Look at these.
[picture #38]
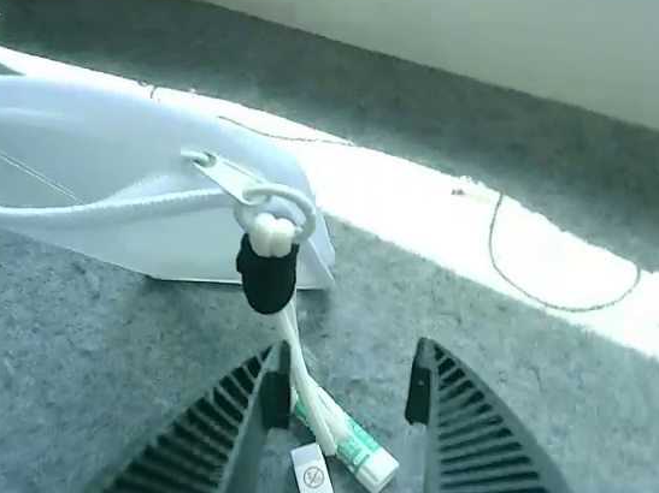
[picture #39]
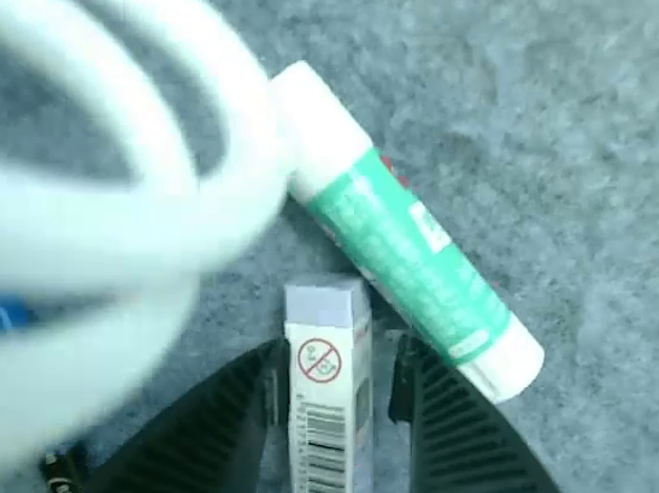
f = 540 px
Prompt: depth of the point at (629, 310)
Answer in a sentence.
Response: The depth is 0.13 m.

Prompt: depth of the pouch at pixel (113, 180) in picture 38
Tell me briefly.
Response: Somewhere near 0.18 m.

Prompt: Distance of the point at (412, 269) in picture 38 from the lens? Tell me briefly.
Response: About 0.35 m.

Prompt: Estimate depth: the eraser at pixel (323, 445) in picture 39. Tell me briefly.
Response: 0.12 m.

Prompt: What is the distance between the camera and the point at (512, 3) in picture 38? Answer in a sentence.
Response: The point at (512, 3) in picture 38 sits about 0.41 m away.

